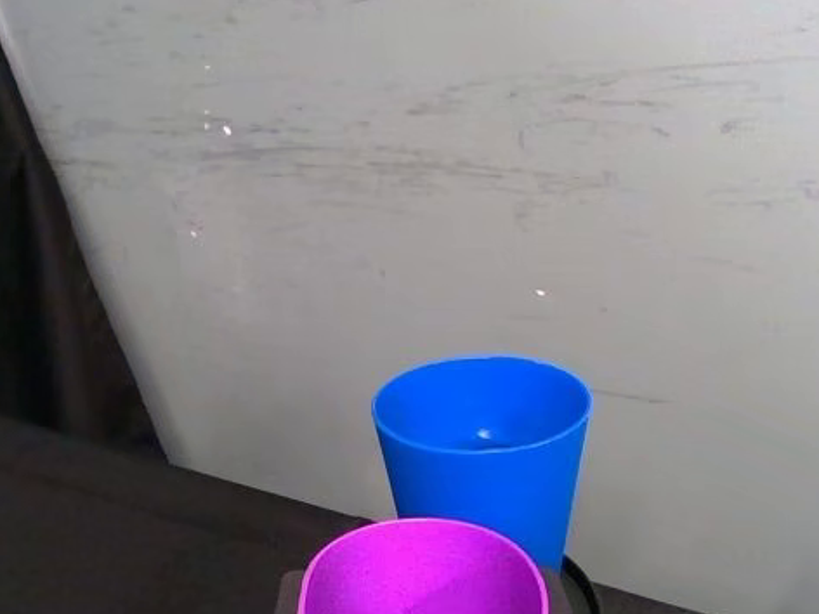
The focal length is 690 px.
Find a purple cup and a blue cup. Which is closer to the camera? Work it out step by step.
Purple cup: at (424, 613), depth: about 16.4 cm
Blue cup: at (481, 432), depth: about 22.6 cm
Comparison: 16.4 < 22.6
Closer to the camera: purple cup
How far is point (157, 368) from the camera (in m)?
0.948
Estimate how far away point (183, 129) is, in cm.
71.1
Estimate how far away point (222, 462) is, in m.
0.974
